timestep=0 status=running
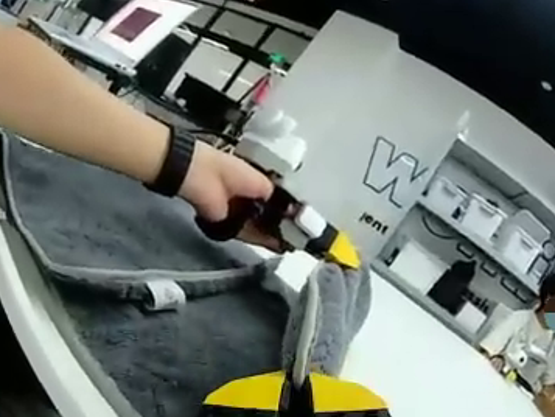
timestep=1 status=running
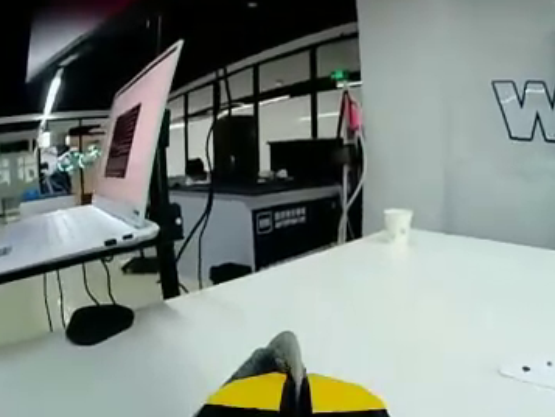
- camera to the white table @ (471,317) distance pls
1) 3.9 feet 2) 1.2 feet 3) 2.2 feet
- 2)
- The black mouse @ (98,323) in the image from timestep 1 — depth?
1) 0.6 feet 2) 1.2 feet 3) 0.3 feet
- 2)
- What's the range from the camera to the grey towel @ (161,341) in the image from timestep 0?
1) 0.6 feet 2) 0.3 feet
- 1)
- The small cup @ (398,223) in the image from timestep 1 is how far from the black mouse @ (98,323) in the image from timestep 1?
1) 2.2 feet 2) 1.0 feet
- 1)
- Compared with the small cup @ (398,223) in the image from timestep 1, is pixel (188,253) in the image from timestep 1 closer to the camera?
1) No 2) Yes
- 1)
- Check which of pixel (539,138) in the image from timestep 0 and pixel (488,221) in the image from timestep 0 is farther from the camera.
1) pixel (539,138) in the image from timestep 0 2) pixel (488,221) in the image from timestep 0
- 1)
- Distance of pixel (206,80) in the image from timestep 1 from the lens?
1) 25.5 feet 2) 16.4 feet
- 2)
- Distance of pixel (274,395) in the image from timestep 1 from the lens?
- 0.3 feet
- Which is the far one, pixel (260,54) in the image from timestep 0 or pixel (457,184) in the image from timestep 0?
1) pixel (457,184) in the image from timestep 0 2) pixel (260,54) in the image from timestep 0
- 2)
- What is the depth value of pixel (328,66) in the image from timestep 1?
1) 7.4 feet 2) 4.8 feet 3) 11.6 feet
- 3)
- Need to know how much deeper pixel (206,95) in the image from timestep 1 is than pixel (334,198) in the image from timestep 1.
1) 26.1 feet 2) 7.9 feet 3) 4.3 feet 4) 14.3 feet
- 2)
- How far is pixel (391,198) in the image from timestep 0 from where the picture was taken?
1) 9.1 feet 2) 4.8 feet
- 1)
